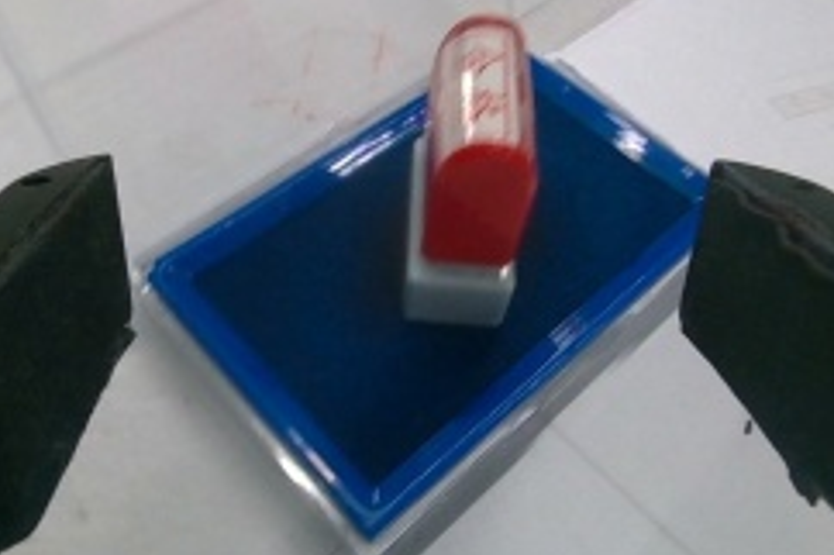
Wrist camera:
Question: how long the red cylindrical stamp seen at (484, 115) in real life
Answer in metres. No need to be exact. Number only.
Answer: 0.05

Question: What distance is the red cylindrical stamp seen at (484, 115) from the camera at, in metres? No need to be exact. Number only.
Answer: 0.14

Question: Wider than 0.05 m? I mean the red cylindrical stamp seen at (484, 115). Write 1 for yes and 0 for no.
Answer: 0

